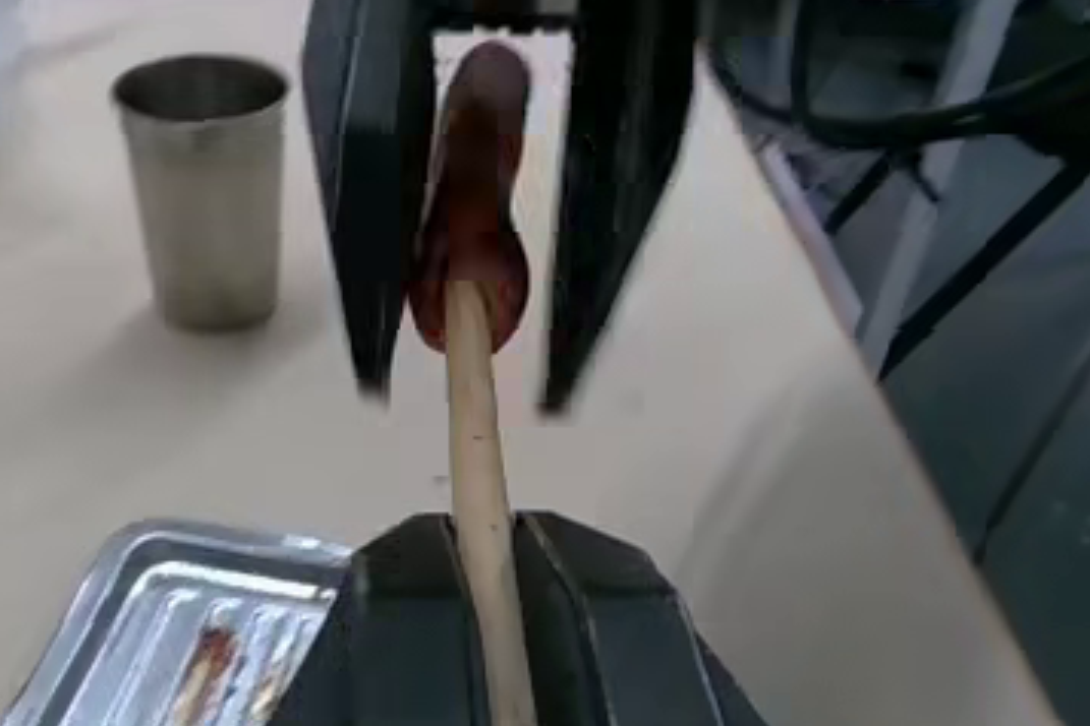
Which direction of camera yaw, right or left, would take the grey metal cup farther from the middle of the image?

right

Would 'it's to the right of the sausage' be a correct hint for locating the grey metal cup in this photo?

no

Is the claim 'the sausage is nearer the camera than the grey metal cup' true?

yes

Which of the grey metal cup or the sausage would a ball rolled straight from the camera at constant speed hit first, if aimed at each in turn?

the sausage

